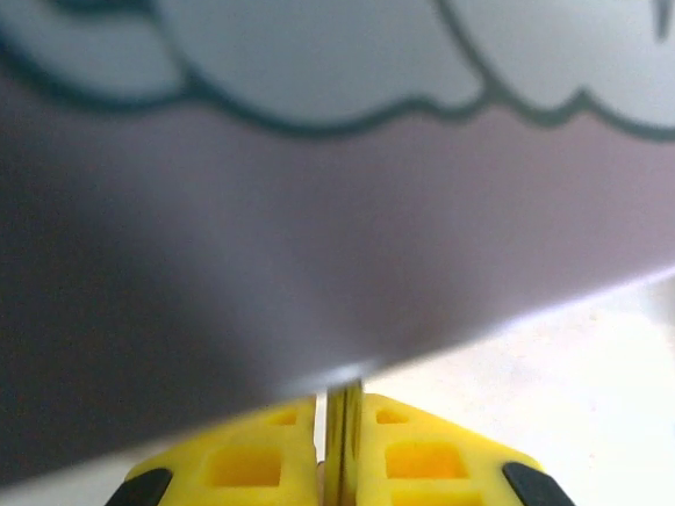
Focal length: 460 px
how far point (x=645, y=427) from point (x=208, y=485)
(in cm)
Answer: 20.5 cm
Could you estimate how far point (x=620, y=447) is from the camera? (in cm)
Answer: 18.7 cm
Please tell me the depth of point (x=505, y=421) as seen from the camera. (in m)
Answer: 0.145 m
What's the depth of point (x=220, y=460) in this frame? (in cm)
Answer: 6.9 cm
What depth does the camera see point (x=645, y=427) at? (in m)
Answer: 0.196 m
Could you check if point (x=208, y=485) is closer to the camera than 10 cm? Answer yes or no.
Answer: Yes
